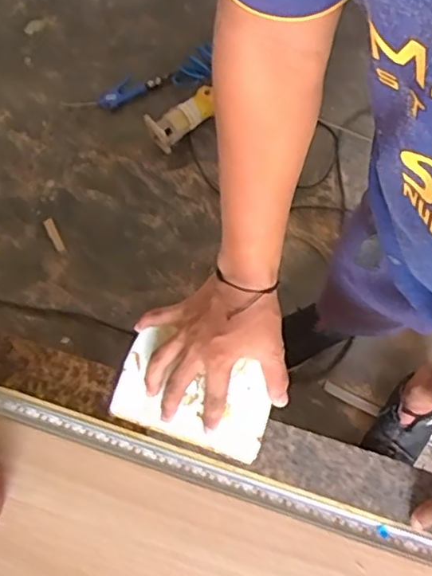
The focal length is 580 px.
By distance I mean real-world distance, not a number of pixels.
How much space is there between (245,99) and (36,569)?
444mm

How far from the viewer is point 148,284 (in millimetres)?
1345

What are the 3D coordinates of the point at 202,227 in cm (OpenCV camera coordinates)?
(-2.8, -15.3, 141.9)

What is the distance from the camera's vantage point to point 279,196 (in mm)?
472

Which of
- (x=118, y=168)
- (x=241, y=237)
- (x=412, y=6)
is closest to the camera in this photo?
(x=412, y=6)

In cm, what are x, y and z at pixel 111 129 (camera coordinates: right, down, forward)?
(-27.0, -42.5, 154.6)

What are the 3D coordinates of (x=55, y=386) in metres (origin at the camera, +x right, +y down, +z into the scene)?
(-0.153, 0.091, 0.627)

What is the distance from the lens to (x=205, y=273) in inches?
54.51

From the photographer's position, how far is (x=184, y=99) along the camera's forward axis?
1.501 meters

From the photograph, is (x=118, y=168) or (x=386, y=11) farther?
(x=118, y=168)

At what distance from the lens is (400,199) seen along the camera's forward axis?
0.378 metres

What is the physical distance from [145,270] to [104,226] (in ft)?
0.637

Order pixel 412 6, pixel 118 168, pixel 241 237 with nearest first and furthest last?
pixel 412 6
pixel 241 237
pixel 118 168

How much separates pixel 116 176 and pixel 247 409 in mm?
1000

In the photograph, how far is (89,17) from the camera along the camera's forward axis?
170.7 centimetres

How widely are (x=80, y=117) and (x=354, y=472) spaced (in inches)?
50.42

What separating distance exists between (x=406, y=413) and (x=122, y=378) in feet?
2.346

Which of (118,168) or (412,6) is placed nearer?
(412,6)

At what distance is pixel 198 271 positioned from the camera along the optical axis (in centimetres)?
138.1

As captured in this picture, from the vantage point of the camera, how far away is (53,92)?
1638mm

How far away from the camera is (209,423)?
0.563 meters

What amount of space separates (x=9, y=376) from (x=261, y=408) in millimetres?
254
